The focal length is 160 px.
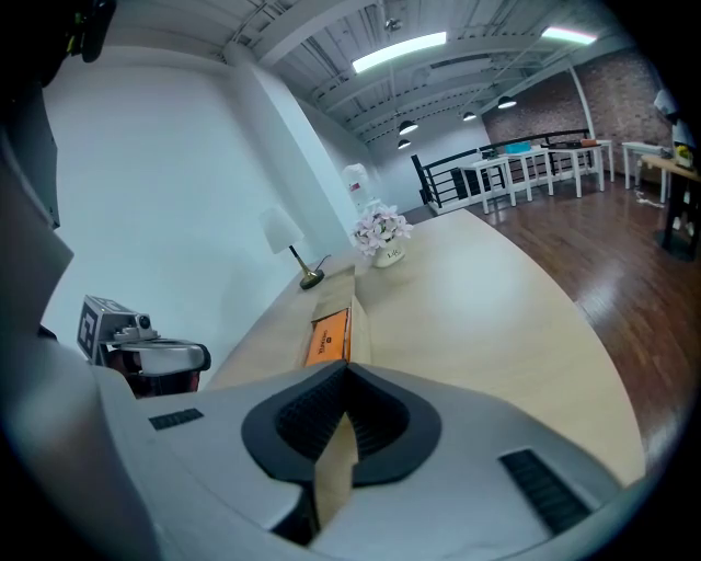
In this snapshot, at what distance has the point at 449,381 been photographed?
0.633 feet

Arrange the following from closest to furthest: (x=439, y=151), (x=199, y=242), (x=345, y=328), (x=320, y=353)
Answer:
(x=320, y=353) < (x=345, y=328) < (x=199, y=242) < (x=439, y=151)

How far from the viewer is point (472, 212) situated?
2279 mm

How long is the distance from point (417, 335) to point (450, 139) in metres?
5.709

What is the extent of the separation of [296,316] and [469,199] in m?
3.532

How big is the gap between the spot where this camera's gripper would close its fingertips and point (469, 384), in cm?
20.8

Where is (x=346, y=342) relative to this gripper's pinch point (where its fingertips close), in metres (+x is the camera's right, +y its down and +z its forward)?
(0.004, 0.047, 0.145)

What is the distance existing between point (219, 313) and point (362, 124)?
18.610 ft

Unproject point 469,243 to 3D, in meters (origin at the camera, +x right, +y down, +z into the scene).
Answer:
(0.368, -0.107, 0.434)

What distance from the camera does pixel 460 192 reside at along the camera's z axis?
9.479 ft

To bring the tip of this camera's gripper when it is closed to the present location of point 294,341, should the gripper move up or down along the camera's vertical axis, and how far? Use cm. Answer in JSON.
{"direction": "down", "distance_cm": 13.2}

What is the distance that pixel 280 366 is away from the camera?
39.3 centimetres

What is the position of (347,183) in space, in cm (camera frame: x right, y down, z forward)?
(-0.7, -104.3, 166.4)

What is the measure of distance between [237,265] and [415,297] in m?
0.776

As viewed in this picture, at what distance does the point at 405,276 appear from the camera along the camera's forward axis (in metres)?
0.469

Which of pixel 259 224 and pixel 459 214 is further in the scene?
pixel 259 224

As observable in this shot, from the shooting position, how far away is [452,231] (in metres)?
0.544

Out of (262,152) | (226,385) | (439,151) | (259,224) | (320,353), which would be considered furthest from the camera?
(439,151)

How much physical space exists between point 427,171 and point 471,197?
0.962 meters

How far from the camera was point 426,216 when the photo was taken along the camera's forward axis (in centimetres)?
333.3

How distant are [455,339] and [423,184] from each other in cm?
430.4

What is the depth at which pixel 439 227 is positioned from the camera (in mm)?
632

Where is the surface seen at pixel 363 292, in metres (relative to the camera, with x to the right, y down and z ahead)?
(0.046, 0.041, 0.512)

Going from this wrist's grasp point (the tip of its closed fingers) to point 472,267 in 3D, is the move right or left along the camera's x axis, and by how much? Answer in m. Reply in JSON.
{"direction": "right", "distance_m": 0.314}

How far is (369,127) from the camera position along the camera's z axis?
404.2 centimetres

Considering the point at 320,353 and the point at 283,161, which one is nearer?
the point at 320,353

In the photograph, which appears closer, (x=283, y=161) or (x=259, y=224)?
(x=259, y=224)
